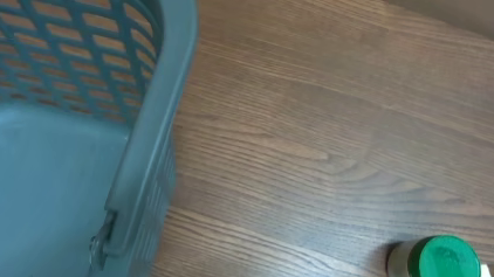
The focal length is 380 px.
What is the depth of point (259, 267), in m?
0.44
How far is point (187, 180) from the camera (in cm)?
45.6
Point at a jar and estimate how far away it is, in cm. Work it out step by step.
Position in the image: (433, 262)
Edges: (388, 268), (480, 268)
Span in pixels = 480 - 388 = 92 px
Actual span ≈ 9.6 cm
Depth = focal length * actual span / span in pixels = 380 * 9.6 / 92 = 39.7 cm
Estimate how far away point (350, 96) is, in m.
0.51
